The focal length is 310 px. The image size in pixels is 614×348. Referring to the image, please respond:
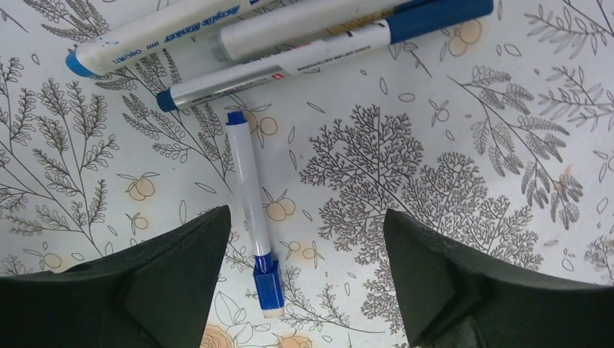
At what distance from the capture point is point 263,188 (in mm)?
155

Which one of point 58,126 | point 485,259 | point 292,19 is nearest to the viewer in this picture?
point 485,259

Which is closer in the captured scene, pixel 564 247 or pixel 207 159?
pixel 207 159

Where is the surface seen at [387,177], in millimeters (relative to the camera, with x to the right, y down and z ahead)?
(40, 0, 156)

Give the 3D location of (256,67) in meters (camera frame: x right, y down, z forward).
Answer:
(-0.021, -0.044, 0.126)

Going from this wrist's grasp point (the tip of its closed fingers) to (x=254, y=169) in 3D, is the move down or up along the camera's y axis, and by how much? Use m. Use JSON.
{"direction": "up", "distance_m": 0.022}

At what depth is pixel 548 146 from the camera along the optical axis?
15.3 cm

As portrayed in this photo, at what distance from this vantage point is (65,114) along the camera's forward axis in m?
0.139

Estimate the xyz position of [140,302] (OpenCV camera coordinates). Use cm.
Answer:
(-4.0, 3.0, 7.4)

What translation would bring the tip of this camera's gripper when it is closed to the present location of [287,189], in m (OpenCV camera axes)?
(-0.008, -0.013, 0.006)

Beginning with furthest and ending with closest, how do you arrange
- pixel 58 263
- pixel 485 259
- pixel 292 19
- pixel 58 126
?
pixel 58 263 > pixel 58 126 > pixel 292 19 > pixel 485 259

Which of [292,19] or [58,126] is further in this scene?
[58,126]

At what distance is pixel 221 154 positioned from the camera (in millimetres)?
148

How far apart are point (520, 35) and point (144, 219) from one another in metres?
0.197

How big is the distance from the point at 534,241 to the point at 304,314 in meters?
0.137

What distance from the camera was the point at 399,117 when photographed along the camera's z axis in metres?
0.145

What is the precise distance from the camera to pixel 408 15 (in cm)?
12.2

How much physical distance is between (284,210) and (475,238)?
106mm

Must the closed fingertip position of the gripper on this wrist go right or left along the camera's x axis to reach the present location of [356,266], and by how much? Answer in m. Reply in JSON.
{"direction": "right", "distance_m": 0.029}

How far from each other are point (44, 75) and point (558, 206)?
258 mm

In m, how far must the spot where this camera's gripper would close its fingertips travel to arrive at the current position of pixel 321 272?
0.044

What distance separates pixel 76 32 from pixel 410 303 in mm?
170

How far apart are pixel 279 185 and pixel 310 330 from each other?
96 millimetres

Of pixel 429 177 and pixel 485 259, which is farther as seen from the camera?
pixel 429 177

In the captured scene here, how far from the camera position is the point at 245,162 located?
0.474 ft

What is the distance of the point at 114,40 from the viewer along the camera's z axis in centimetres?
11.8

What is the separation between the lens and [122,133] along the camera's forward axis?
143 millimetres
